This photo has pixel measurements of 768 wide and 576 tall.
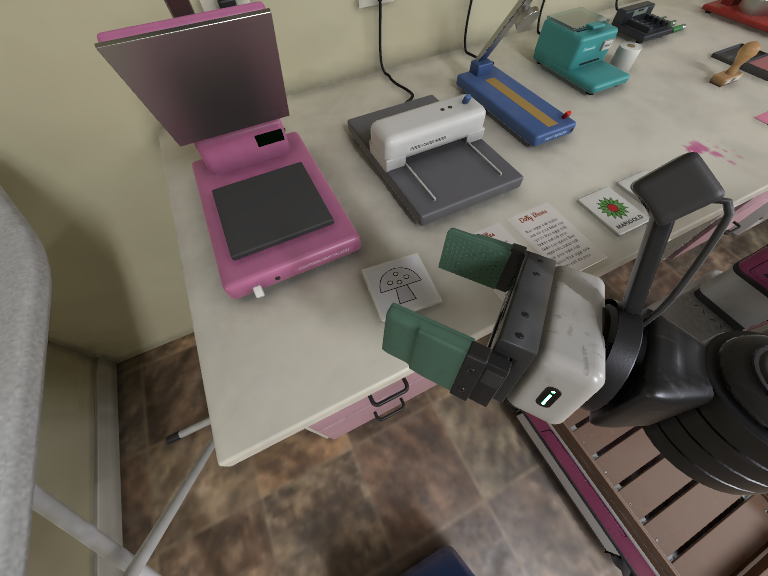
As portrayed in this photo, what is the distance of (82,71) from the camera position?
21.21 inches

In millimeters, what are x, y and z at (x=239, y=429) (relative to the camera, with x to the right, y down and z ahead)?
(-165, 161, 345)

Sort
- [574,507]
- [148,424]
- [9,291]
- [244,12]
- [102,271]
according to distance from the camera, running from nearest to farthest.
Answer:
[244,12] → [9,291] → [102,271] → [574,507] → [148,424]

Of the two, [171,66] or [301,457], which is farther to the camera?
[301,457]

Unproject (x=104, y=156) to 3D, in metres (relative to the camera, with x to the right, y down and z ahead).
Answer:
(-0.598, -0.282, 0.649)

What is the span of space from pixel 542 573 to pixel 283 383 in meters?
0.994

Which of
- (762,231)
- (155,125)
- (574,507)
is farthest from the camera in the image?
(762,231)

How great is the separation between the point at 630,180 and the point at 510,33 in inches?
24.38

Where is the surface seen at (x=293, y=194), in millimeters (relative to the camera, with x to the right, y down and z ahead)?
(-140, -144, 468)

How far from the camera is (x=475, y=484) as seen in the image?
0.947 m

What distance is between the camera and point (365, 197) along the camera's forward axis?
20.95 inches

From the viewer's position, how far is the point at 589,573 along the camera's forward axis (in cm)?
83.6

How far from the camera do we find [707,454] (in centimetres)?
15.7

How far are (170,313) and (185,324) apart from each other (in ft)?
0.314

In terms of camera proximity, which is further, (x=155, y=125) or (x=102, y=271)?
(x=102, y=271)

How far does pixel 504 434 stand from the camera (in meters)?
1.017

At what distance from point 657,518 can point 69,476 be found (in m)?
1.497

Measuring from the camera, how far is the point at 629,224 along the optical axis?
1.567ft

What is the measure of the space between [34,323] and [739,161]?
1.065 m

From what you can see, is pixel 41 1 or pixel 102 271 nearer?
pixel 41 1

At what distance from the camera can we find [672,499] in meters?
0.715

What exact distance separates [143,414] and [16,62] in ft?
3.394

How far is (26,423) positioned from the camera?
0.830ft
